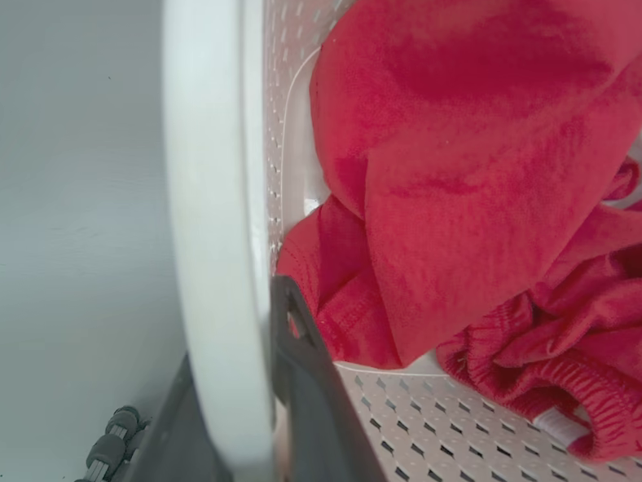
The surface at x=51, y=422 is at a depth of 28.7 cm.
The distance separating the surface at x=35, y=212 and the surface at x=78, y=140 is roughly 6.8 cm.
The estimated depth of the surface at x=53, y=370 from the camera is 28.9 cm.
The estimated distance from the surface at x=51, y=422 to the surface at x=9, y=126 is 24.4 cm.
Looking through the camera, the surface at x=11, y=216 is about 28.3 cm away.
The picture puts the surface at x=9, y=6 at a depth of 28.6 cm.
A string stretched from the surface at x=11, y=216 to the surface at x=53, y=370 would measure 13.1 cm.
